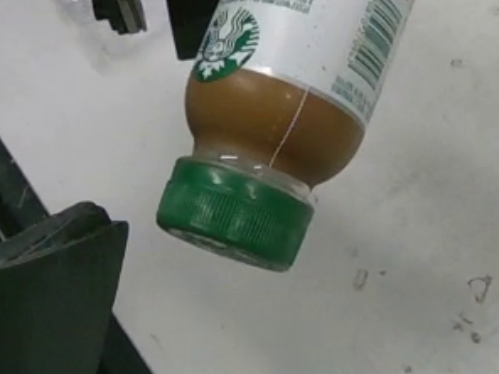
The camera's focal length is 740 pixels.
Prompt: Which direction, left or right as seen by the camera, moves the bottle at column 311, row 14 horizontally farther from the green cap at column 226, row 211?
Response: right

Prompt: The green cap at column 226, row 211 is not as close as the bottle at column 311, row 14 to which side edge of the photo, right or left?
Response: right

